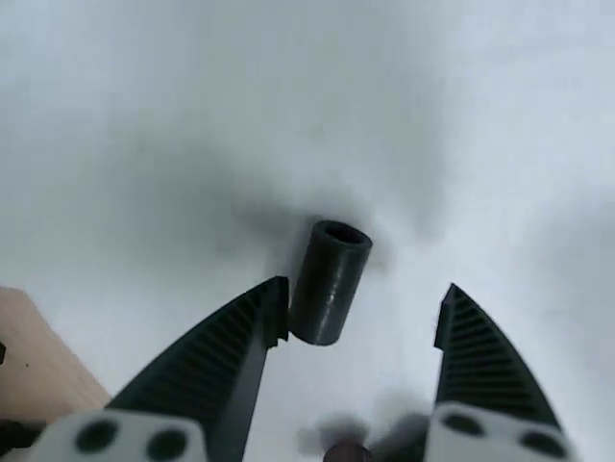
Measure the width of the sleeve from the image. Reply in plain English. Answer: The breadth of the sleeve is about 0.7 in.
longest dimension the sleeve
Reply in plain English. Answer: The longest measurement of the sleeve is around 1.4 in.
